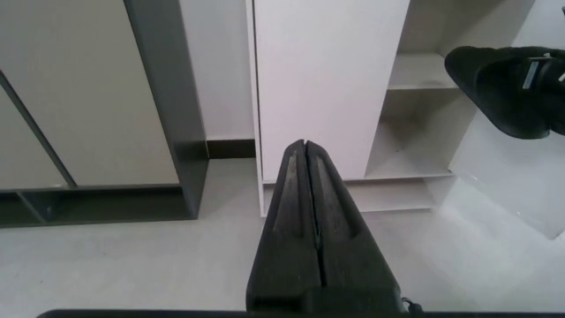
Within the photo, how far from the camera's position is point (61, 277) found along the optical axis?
642 millimetres

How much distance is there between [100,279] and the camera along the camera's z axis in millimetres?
639

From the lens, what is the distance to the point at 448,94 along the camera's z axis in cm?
69.6

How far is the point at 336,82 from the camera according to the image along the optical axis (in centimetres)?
52.7

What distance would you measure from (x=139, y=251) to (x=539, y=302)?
2.962 ft

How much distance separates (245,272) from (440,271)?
0.45 meters

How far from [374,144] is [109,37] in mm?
629

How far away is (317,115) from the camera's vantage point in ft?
1.87

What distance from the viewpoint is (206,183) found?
2.828 feet

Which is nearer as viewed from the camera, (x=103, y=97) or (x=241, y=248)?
(x=103, y=97)

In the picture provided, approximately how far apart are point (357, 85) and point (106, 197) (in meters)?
0.70

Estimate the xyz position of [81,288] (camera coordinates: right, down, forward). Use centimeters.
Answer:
(-43.4, 27.1, 62.5)

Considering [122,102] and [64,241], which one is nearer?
[122,102]

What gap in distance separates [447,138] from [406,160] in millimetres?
107

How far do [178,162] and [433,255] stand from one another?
635mm

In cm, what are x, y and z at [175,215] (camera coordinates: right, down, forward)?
(-27.5, 13.6, 74.9)

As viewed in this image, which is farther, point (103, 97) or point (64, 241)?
point (64, 241)

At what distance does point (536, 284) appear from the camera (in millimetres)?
647

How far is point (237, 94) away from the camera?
813 millimetres

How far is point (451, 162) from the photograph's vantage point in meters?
0.69

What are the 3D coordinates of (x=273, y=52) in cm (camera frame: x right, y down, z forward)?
(-1.4, -18.6, 48.7)
